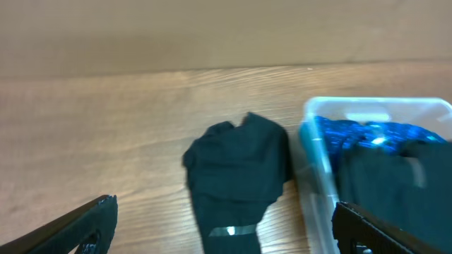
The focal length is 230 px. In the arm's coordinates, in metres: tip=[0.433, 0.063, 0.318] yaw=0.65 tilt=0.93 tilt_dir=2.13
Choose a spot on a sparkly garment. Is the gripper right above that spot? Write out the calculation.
Sparkly garment: pixel (385, 136)
Spot straight below the gripper: (200, 234)
Offset right in the image ≈ 0.262 m
Offset up in the image ≈ 0.131 m
Image right, in the arm's axes = (cos(yaw), sin(yaw)) = (cos(0.65), sin(0.65)) = (0.796, 0.605)
Image up, in the arm's axes = (-sin(yaw), cos(yaw)) = (-0.605, 0.796)
Move = offset right * image right + offset up * image up = 0.262 * (0.796, 0.605) + 0.131 * (-0.605, 0.796) = (0.129, 0.263) m
New position = tip + move = (0.433, 0.063) + (0.129, 0.263) = (0.562, 0.326) m
Distance to move = sqrt(0.129^2 + 0.263^2) = 0.293 m
Lined up (within 0.02 m)? 0.293 >= 0.02, so no
